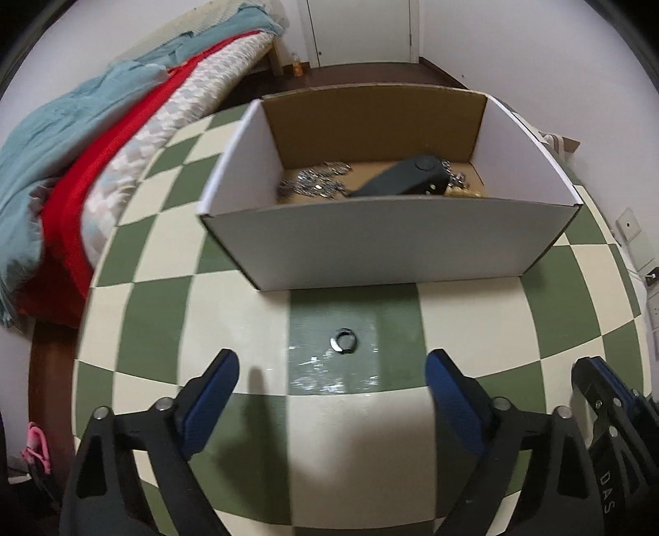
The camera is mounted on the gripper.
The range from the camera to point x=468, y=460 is 3.6 in.
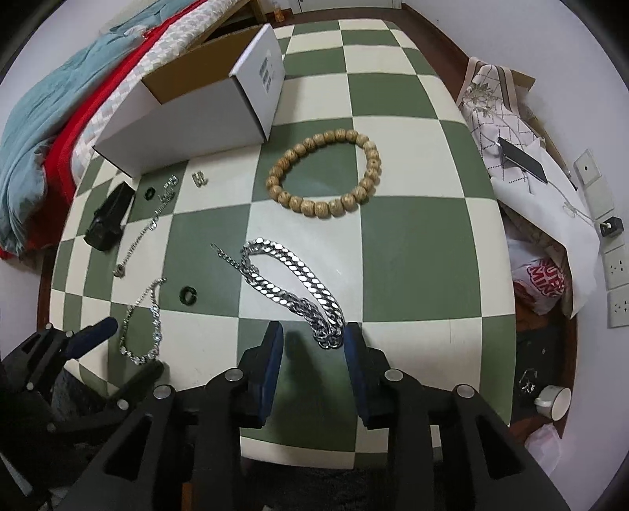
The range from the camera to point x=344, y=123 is 6.6 in.
